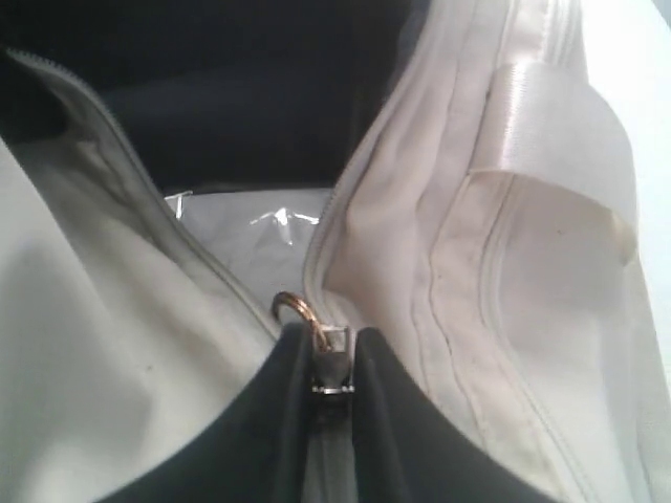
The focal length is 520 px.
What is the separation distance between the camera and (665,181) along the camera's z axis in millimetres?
319

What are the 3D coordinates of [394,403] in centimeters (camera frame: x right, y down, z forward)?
(1.0, 2.9, 8.4)

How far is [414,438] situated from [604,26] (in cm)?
39.7

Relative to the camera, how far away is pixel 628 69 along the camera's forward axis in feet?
1.19

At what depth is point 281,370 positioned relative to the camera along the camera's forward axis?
0.306 ft

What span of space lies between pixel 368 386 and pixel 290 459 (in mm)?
24

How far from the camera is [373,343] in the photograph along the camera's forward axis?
0.11 meters

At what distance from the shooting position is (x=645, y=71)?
36.4 cm

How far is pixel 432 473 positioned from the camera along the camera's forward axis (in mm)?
66

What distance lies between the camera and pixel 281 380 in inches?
3.53

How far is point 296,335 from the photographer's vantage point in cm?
10.8

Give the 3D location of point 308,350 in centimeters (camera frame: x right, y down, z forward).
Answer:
(-0.5, 2.4, 10.3)

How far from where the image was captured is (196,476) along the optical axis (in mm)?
62

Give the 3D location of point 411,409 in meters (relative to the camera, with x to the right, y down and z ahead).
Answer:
(0.012, 0.029, 0.083)
